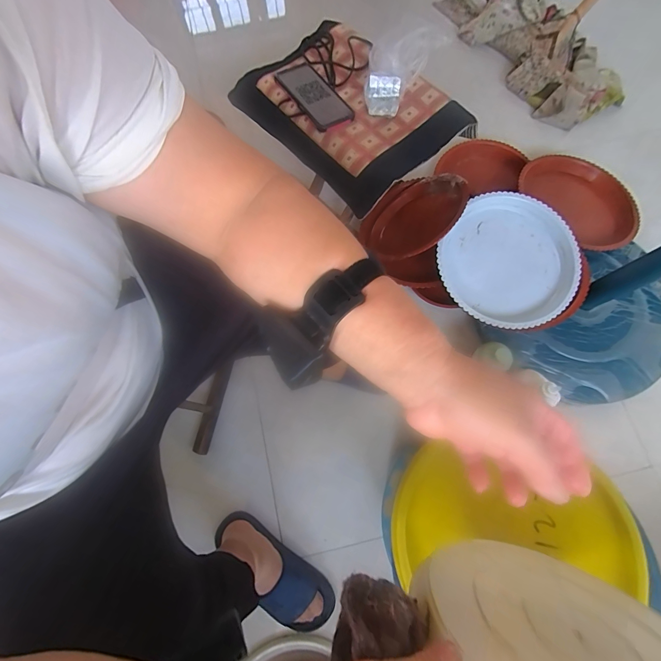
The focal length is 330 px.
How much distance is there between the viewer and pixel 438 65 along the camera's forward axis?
1.00 meters

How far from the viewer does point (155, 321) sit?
0.38 meters

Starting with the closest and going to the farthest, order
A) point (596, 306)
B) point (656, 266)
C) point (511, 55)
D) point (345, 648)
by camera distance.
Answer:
1. point (345, 648)
2. point (656, 266)
3. point (596, 306)
4. point (511, 55)

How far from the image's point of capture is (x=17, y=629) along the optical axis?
28.7cm

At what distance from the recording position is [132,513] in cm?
38.8

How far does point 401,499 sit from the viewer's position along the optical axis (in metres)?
0.45

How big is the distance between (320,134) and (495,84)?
0.72 m

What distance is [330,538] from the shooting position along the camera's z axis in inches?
27.34

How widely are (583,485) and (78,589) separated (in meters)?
0.46

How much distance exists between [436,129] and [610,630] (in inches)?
27.22

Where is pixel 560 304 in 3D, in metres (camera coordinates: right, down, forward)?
(0.454, -0.052, 0.661)

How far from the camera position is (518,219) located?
726 millimetres

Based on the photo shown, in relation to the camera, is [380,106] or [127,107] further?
[380,106]

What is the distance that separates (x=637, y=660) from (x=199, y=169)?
51.0 centimetres

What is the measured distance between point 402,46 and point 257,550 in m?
0.93

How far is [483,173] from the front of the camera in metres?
0.90

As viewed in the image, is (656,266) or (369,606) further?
(656,266)

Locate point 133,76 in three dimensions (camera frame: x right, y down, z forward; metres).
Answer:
(-0.116, -0.150, 0.197)

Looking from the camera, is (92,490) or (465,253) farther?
(465,253)

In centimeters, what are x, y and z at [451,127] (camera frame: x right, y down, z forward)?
(21.3, -35.8, 59.0)

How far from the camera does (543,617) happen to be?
0.965 ft

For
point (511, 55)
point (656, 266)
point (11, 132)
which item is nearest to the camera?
point (11, 132)

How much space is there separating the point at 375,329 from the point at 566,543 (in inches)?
15.85
